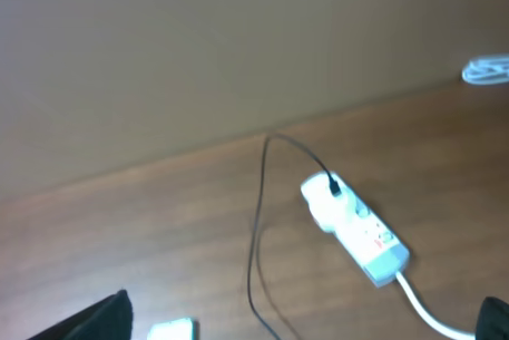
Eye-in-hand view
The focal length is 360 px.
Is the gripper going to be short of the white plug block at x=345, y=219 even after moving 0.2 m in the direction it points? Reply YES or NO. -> YES.
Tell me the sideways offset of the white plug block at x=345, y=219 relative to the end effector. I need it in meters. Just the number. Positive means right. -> +0.060
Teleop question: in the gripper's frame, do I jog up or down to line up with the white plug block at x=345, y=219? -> down
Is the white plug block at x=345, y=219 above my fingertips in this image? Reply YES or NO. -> YES.
